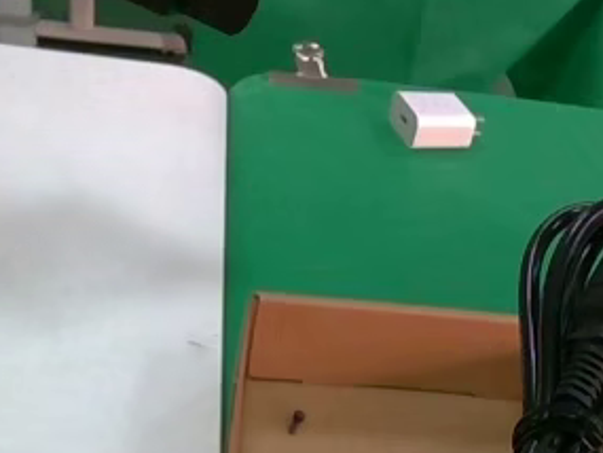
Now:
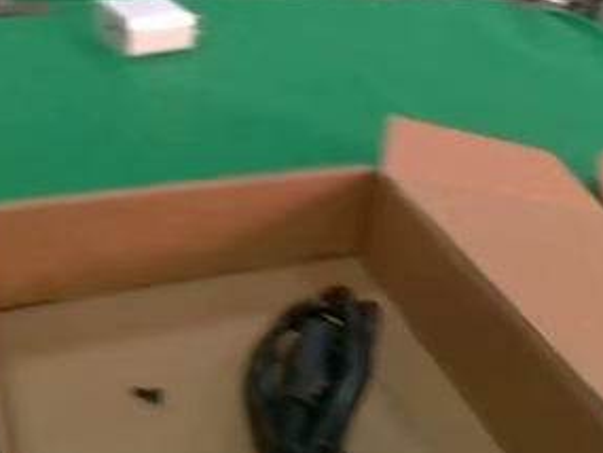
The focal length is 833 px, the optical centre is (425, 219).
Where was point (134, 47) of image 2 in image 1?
[418, 141]
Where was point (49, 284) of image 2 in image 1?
[295, 369]
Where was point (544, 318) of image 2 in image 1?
out of view
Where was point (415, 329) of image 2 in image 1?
out of view
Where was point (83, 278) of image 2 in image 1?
[323, 369]
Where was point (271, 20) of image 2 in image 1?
[549, 128]
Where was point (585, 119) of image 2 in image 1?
out of view
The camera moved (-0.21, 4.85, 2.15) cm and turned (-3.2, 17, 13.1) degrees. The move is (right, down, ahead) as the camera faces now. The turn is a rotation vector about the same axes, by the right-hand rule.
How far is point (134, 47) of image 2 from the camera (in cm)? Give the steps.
Match in image 1: (418, 141)
Lens distortion: small
Corrected for the turn = (418, 141) rotated by (3.2, -17, -13.1) degrees = (139, 122)
Disparity in y = 122 − 47 = 75 px
Pixels from centre = 122 − 219 = -97 px
Depth = (focal length × move down − pixels from centre × move ahead) ÷ disparity = (833 × 4.85 − (-97) × 2.15) ÷ 75 = (4040.05 − (-208.55)) ÷ 75 = 4248.6 ÷ 75 = 56.6 cm
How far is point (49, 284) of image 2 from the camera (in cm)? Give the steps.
Match in image 1: (295, 369)
Lens distortion: small
Corrected for the turn = (295, 369) rotated by (3.2, -17, -13.1) degrees = (63, 390)
Disparity in y = 390 − 284 = 106 px
Pixels from centre = 390 − 219 = 171 px
Depth = (focal length × move down − pixels from centre × move ahead) ÷ disparity = (833 × 4.85 − 171 × 2.15) ÷ 106 = (4040.05 − 367.65) ÷ 106 = 3672.4 ÷ 106 = 34.6 cm
